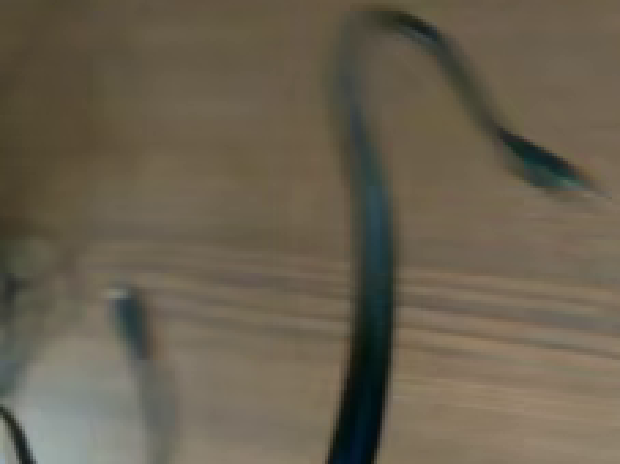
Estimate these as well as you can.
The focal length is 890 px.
1. From this vantage point, how far off is point column 580, row 388? Give it in cm. A rough figure will do. Tell me briefly.
That's 38 cm.
2. From this vantage point, how far off is point column 577, row 186? Give it in cm. A rough figure will do. Tell me briefly.
That's 38 cm.
3. From this vantage point, how far off is point column 421, row 91? Give it in cm. A rough figure will do. Tell me briefly.
That's 41 cm.
4. From this vantage point, how far off is point column 372, row 233? Give it in cm. A rough figure will do. Tell me briefly.
That's 41 cm.
5. From this vantage point, how far off is point column 315, row 429? Give it in cm. A rough figure will do. Tell me briefly.
That's 42 cm.
6. From this vantage point, how far off is point column 271, row 83? Give it in cm. A rough figure will do. Tell me briefly.
That's 43 cm.
7. How far apart are point column 372, row 233 and point column 421, row 91 in real space, point to point? Give it in cm. A rough figure will do. Tell me briefly.
My estimate is 7 cm.
